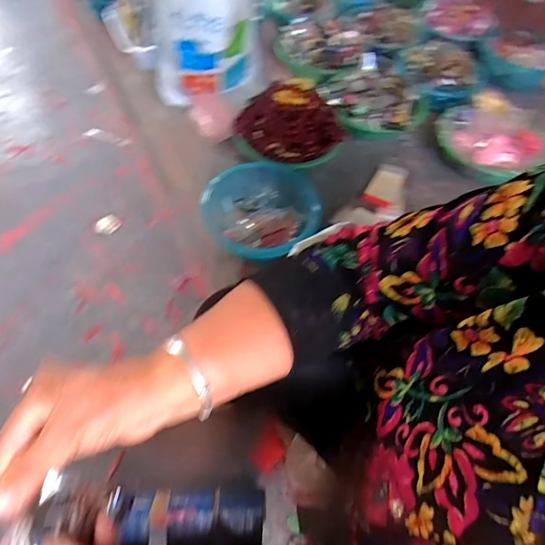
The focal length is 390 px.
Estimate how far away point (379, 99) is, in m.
0.910
